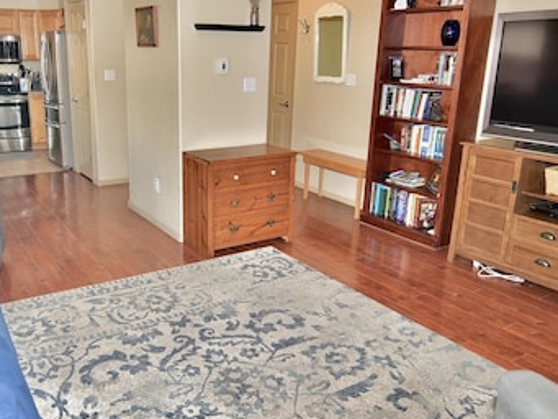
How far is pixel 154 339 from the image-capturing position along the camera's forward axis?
2667 mm

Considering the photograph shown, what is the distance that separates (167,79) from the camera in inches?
157

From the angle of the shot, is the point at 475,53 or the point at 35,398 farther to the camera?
the point at 475,53

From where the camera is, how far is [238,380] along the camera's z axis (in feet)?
7.85

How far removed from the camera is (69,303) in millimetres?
2967

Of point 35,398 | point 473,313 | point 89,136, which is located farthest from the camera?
point 89,136

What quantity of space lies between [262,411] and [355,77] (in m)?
3.65

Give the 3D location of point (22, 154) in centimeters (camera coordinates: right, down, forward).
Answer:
(-383, -82, 729)

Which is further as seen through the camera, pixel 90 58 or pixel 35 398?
pixel 90 58

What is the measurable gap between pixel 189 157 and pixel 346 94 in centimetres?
203

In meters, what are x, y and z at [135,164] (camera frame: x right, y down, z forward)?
(-1.36, -0.42, 4.73)

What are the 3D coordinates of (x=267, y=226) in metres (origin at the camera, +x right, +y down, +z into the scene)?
(-0.10, 0.13, 4.07)

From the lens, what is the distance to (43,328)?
2.69 meters

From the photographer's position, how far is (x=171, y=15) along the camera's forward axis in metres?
3.78

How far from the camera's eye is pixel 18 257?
362cm

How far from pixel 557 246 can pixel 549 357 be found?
88cm

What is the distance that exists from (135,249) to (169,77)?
1.36 metres

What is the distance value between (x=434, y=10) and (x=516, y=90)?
0.91 m

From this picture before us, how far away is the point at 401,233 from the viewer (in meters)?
4.48

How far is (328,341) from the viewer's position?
2770 millimetres

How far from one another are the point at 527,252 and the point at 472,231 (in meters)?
0.39

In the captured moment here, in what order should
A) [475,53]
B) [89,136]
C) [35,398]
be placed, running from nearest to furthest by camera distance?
1. [35,398]
2. [475,53]
3. [89,136]

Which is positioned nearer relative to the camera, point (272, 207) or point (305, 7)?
point (272, 207)
